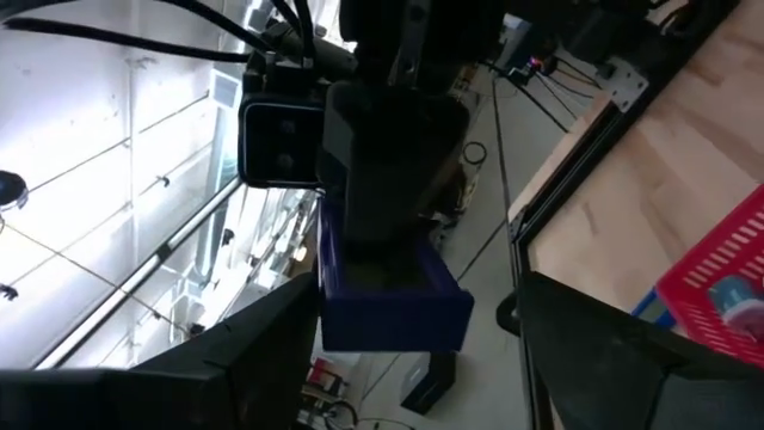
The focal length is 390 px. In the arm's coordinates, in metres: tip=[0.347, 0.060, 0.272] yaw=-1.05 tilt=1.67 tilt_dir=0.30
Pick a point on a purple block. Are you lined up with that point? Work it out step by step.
Purple block: pixel (394, 293)
Spot straight below the gripper: (421, 286)
Gap right in the image ≈ -0.001 m
Gap up in the image ≈ -0.014 m
Image right, in the arm's axes = (cos(yaw), sin(yaw)) = (cos(-1.05), sin(-1.05)) = (0.498, -0.867)
Image up, in the arm's axes = (-sin(yaw), cos(yaw)) = (0.867, 0.498)
Move = gap right * image right + gap up * image up = -0.001 * (0.498, -0.867) + (-0.014) * (0.867, 0.498) = (-0.013, -0.006) m
Goal = tip + move = (0.347, 0.060) + (-0.013, -0.006) = (0.334, 0.054) m
Length of the move = sqrt((-0.013)^2 + (-0.006)^2) = 0.014 m
Lined up (within 0.02 m)? 0.014 < 0.02, so yes
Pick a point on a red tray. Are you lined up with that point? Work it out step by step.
Red tray: pixel (716, 258)
Spot straight below the gripper: (421, 286)
Gap right in the image ≈ 0.074 m
Gap up in the image ≈ 0.196 m
Image right, in the arm's axes = (cos(yaw), sin(yaw)) = (cos(-1.05), sin(-1.05)) = (0.498, -0.867)
Image up, in the arm's axes = (-sin(yaw), cos(yaw)) = (0.867, 0.498)
Move = gap right * image right + gap up * image up = 0.074 * (0.498, -0.867) + 0.196 * (0.867, 0.498) = (0.207, 0.033) m
Goal = tip + move = (0.347, 0.060) + (0.207, 0.033) = (0.554, 0.093) m
Length of the move = sqrt(0.207^2 + 0.033^2) = 0.210 m
Lined up (within 0.02 m)? 0.210 >= 0.02, so no
